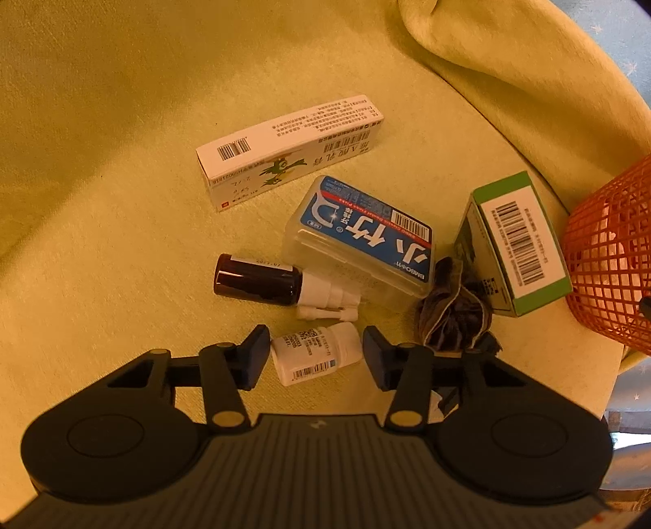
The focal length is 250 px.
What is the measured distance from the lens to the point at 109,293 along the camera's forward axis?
5.28 inches

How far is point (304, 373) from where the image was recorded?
0.124 metres

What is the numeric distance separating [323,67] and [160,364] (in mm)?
271

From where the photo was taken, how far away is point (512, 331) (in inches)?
6.56

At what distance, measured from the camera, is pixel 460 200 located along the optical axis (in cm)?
19.0

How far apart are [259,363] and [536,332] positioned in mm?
234

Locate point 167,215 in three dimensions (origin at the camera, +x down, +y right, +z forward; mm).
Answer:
(-38, -114, 156)

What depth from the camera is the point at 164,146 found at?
16.2cm

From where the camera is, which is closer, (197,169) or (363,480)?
(363,480)

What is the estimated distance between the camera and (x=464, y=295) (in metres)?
0.127

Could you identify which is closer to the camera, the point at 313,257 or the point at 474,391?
the point at 474,391

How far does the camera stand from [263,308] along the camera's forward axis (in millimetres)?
151

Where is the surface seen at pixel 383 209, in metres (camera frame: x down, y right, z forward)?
(-0.033, 0.034, 0.139)

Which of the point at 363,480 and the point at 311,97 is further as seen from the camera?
the point at 311,97

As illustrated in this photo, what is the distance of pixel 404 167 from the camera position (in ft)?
0.615

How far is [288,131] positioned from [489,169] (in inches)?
7.56

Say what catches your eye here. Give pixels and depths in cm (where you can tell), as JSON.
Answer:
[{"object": "yellow-green blanket", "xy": [102, 143]}, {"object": "crumpled dark scrunchie", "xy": [452, 322], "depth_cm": 12.9}, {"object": "green-edged carton", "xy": [517, 244]}, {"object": "small white bottle", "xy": [315, 358], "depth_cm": 12.6}, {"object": "blue label", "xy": [366, 240], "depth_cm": 12.9}, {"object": "brown glass bottle", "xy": [258, 281]}]

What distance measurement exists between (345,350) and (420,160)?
0.163 m
